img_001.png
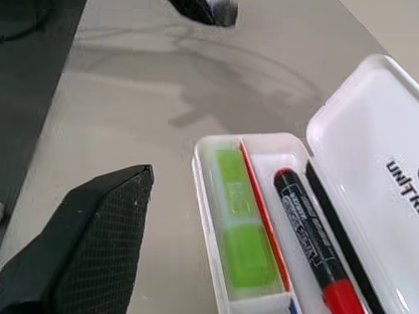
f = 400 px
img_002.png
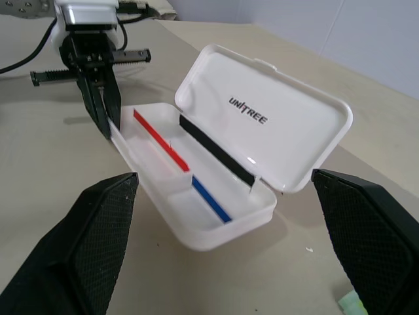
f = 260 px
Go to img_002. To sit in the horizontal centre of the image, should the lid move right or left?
Left.
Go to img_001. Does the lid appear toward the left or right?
Right.
